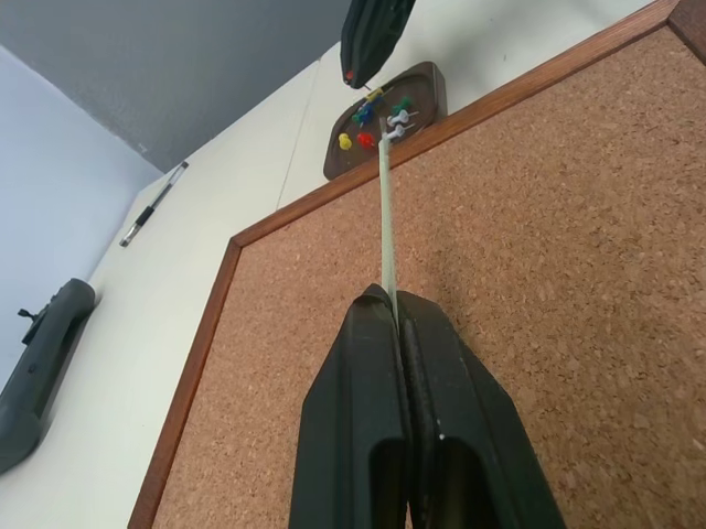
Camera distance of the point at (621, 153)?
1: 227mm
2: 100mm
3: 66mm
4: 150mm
4
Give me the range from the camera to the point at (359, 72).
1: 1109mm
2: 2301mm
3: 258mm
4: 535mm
3
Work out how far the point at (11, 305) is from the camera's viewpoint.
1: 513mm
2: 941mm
1
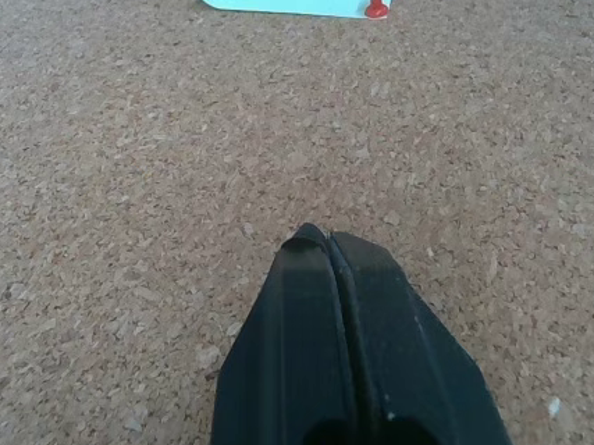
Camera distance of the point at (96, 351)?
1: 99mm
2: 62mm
1
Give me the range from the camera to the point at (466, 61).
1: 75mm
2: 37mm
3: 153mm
3
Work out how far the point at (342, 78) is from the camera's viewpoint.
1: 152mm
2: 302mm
1
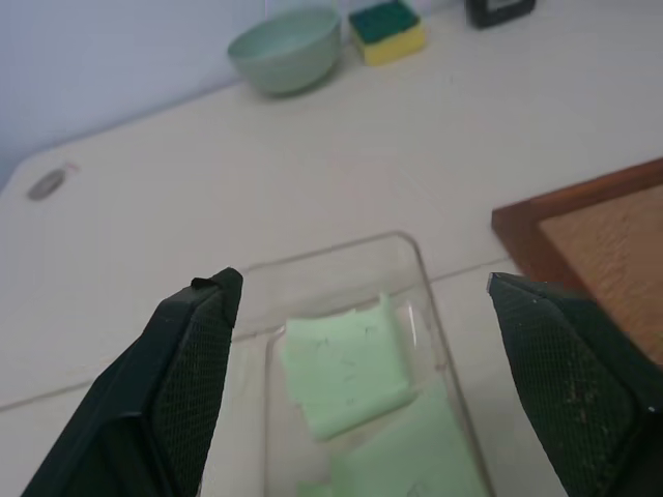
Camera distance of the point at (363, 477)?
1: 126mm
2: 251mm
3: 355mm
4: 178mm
4
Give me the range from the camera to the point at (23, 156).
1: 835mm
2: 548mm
2
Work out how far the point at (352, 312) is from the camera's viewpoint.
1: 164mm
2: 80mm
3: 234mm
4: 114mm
3
